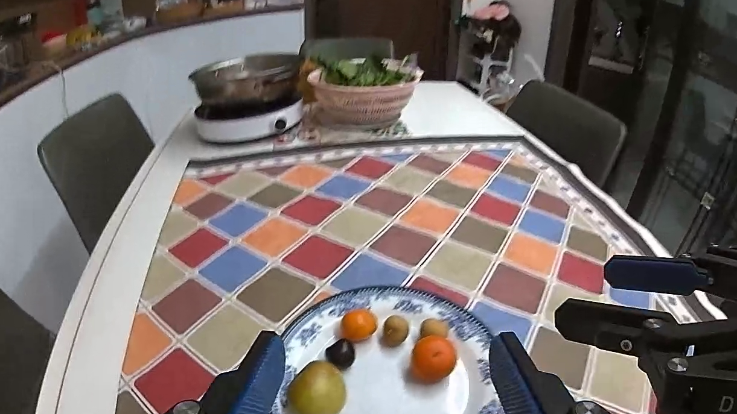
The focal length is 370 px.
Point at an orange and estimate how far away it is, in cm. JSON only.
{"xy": [433, 356], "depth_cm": 30.4}
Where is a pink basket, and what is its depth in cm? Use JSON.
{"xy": [366, 106], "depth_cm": 71.4}
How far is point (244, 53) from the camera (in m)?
1.58
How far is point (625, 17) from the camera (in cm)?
186.8
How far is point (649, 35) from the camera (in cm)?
111.7
